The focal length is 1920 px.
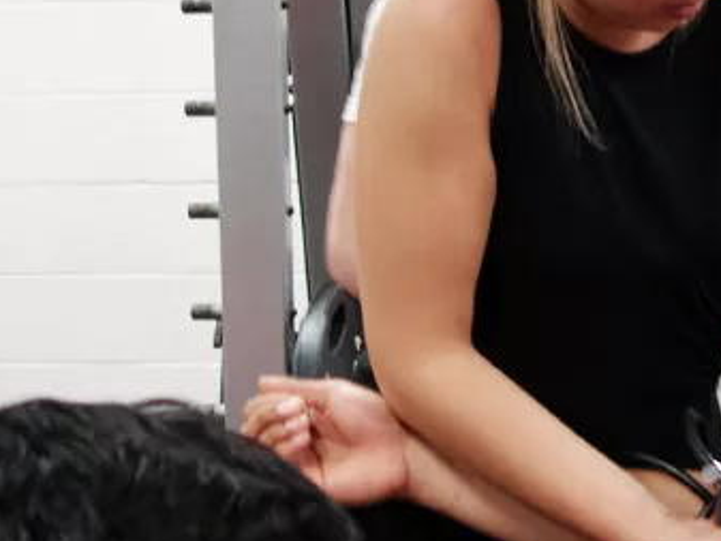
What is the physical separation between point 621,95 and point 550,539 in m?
0.28

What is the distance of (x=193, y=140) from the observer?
4.23m

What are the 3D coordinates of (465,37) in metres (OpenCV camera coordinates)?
(0.06, -0.14, 1.16)

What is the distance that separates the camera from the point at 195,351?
4290mm

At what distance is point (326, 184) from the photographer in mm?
2553

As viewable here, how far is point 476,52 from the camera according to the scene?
3.80 ft

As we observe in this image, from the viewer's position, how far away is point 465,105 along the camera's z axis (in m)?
1.16

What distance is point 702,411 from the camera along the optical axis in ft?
4.34

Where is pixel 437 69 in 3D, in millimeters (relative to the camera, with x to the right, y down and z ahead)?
(47, -121, 1152)

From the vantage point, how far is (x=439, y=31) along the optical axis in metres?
1.15

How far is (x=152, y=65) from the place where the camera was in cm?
420

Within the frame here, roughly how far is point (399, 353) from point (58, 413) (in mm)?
362

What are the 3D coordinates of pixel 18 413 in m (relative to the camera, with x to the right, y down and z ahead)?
(-0.15, 0.06, 0.86)

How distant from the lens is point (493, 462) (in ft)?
3.80
